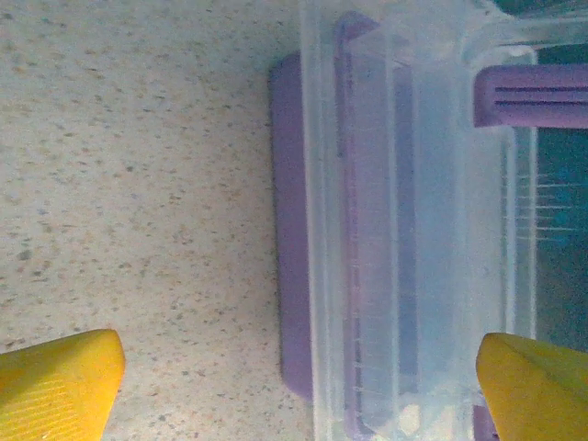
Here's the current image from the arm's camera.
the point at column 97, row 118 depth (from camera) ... 177 mm
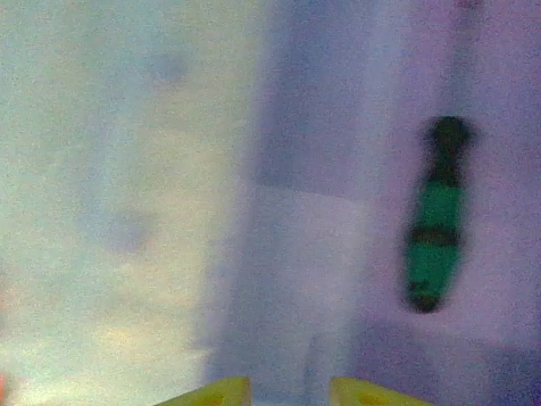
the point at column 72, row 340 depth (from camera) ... 280 mm
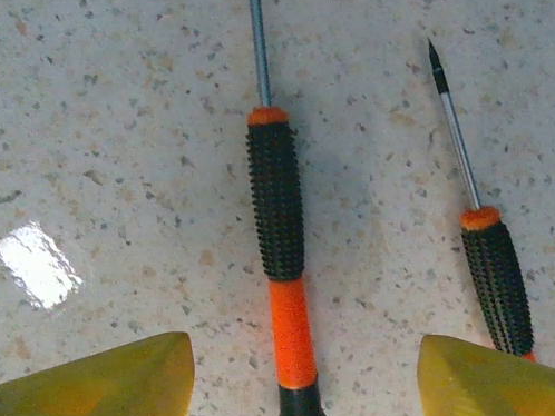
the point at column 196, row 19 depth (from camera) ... 116 mm
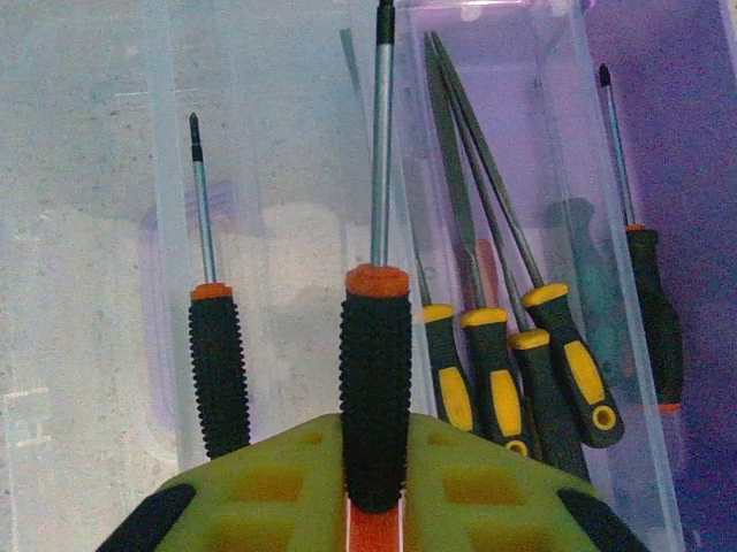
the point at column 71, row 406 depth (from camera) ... 221 mm
